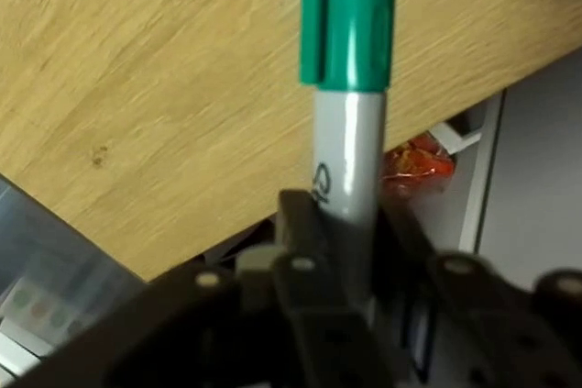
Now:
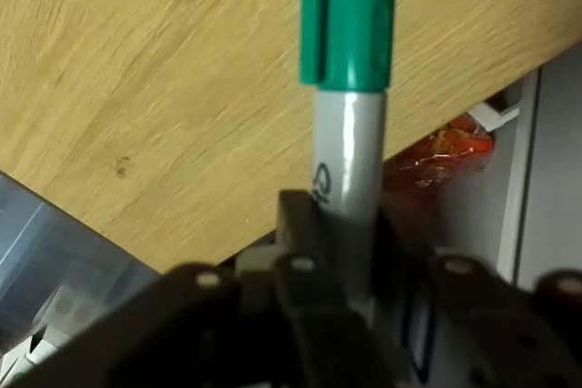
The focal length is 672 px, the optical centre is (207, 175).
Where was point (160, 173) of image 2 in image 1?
[137, 166]
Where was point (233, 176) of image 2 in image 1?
[210, 173]
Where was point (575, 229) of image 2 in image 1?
[527, 252]
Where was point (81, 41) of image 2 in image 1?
[70, 28]
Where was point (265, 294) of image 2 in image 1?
on the gripper
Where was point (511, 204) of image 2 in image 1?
[468, 225]
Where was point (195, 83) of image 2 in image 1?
[181, 78]
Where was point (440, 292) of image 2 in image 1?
on the gripper
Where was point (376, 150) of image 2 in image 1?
moved
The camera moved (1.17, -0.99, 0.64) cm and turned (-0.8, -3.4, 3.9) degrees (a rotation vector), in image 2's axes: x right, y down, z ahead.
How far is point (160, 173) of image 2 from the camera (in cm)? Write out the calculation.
Same point in image 1: (137, 166)
Lens distortion: small
Corrected for the turn = (137, 166) rotated by (0.8, 3.4, -3.9) degrees = (176, 160)
Parallax in x = 176 - 160 = 16 px
Pixels from centre = 176 - 207 = -31 px
Depth = (focal length * move right - pixels from centre * move ahead) / parallax = (672 * 1.17 - (-31) * 0.64) / 16 = (786.24 - (-19.84)) / 16 = 806.08 / 16 = 50.4 cm
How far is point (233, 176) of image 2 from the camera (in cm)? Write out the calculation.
Same point in image 1: (210, 173)
Lens distortion: small
Corrected for the turn = (210, 173) rotated by (0.8, 3.4, -3.9) degrees = (249, 162)
Parallax in x = 249 - 233 = 16 px
Pixels from centre = 249 - 207 = 42 px
Depth = (focal length * move right - pixels from centre * move ahead) / parallax = (672 * 1.17 - 42 * 0.64) / 16 = (786.24 - 26.88) / 16 = 759.36 / 16 = 47.5 cm
